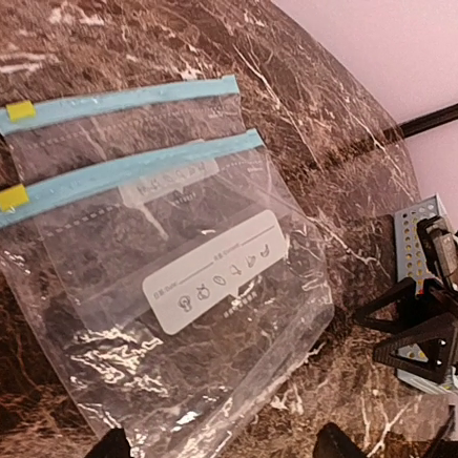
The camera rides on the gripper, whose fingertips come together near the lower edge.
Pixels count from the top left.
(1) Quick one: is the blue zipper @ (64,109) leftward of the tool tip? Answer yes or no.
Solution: Yes
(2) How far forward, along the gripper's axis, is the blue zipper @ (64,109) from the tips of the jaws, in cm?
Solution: Around 13.1 cm
